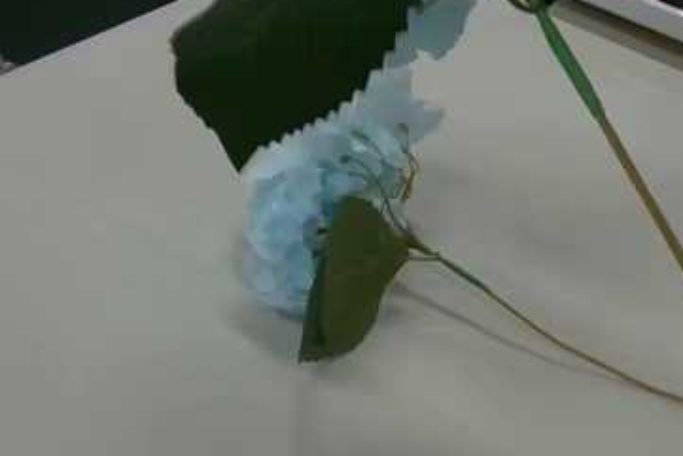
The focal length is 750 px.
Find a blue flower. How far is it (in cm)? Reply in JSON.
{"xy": [294, 192], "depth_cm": 38.5}
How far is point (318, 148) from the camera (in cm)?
40.8
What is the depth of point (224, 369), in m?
0.386
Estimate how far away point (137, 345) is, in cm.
38.6
